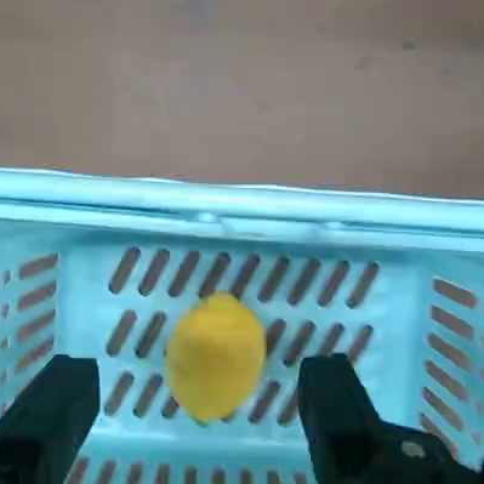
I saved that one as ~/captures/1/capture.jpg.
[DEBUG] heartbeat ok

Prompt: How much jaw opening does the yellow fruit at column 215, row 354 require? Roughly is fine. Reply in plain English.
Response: Probably around 8 cm.

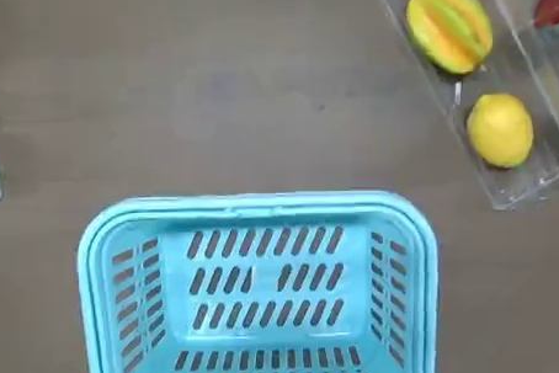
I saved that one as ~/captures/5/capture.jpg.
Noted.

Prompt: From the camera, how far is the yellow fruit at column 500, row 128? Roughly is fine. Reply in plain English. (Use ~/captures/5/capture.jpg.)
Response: Roughly 51 cm.

